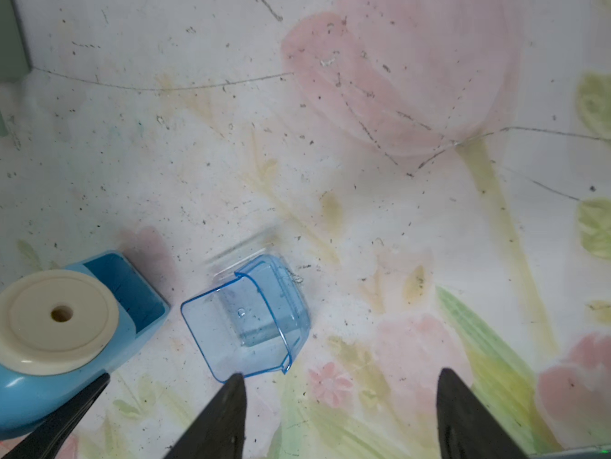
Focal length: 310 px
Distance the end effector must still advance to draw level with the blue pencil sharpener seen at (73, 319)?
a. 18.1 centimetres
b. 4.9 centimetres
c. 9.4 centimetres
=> b.
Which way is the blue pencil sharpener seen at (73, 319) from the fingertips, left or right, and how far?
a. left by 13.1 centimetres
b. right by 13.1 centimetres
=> a.
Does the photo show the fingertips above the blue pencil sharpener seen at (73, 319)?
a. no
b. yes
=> a.
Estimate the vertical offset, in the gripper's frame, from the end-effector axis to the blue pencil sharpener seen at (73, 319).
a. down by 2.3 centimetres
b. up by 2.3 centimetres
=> a.
